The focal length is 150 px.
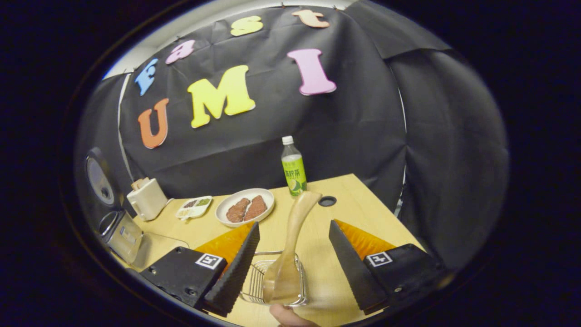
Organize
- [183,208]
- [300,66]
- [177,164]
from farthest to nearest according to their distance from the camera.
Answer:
1. [177,164]
2. [300,66]
3. [183,208]

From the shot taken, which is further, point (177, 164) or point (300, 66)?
point (177, 164)

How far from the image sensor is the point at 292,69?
566 millimetres

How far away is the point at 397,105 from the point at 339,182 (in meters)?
0.609

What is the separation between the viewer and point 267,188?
0.746m

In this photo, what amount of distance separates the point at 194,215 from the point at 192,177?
338 millimetres

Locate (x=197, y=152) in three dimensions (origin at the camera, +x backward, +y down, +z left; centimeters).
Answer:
(-64.8, -8.2, 48.4)

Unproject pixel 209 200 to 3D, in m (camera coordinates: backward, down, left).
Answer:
(-0.529, 0.162, 0.341)

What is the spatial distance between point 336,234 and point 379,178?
784 mm

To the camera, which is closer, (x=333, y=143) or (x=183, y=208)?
(x=183, y=208)

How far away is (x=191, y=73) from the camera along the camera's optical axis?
50.9 cm

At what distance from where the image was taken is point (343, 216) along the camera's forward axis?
1.107 feet

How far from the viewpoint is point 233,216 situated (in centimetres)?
39.9

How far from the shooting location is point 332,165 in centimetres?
72.9

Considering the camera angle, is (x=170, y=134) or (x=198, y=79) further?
(x=170, y=134)

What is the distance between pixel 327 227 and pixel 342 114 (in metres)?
0.586

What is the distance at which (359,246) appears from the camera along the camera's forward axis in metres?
0.086

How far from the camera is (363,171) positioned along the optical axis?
0.737 metres

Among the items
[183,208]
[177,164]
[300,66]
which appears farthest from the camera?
[177,164]

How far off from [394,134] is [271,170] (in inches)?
27.93

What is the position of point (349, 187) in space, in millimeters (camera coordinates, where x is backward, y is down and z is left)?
(-467, 82, -201)

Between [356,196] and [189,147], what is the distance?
801 mm

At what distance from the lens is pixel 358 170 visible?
2.418ft
